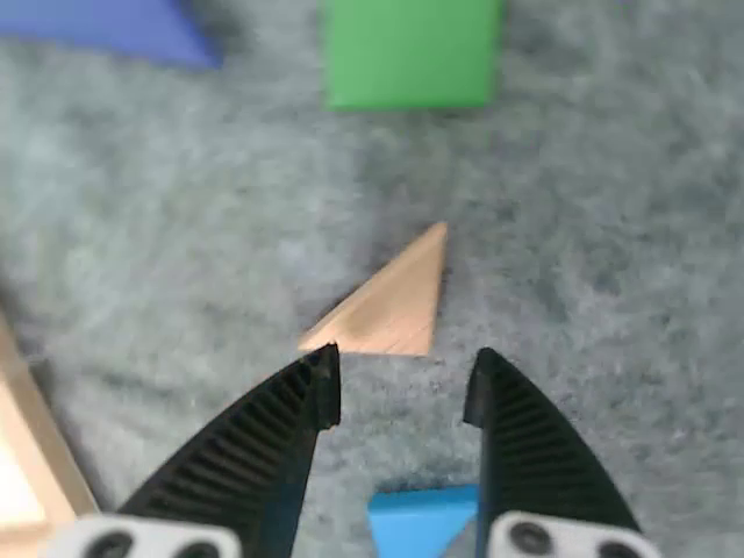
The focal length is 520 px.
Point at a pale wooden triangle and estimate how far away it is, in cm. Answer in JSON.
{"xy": [390, 309], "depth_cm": 13.0}
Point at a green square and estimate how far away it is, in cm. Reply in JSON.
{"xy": [413, 48], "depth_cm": 10.7}
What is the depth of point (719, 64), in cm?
11.3
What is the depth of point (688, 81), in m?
0.115
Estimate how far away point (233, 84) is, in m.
0.120
